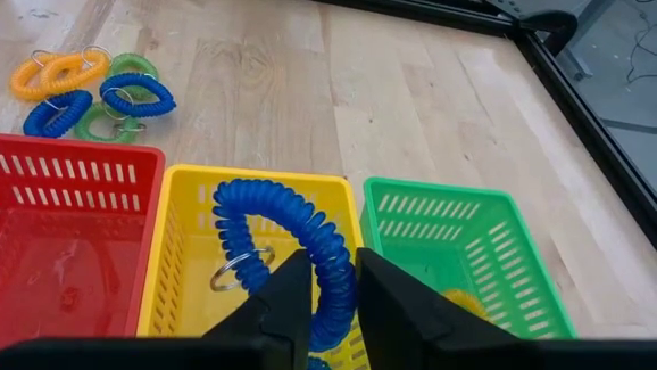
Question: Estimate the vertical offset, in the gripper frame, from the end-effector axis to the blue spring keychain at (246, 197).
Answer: 1.8 cm up

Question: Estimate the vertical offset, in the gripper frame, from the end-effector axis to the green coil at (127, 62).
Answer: 5.7 cm up

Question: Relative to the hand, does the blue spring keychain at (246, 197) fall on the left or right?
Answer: left

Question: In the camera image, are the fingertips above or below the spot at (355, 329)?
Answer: above

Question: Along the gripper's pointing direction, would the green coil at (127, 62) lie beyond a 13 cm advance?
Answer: yes

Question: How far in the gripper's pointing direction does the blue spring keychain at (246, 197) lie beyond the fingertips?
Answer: 0.8 cm

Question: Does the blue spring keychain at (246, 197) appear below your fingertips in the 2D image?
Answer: no

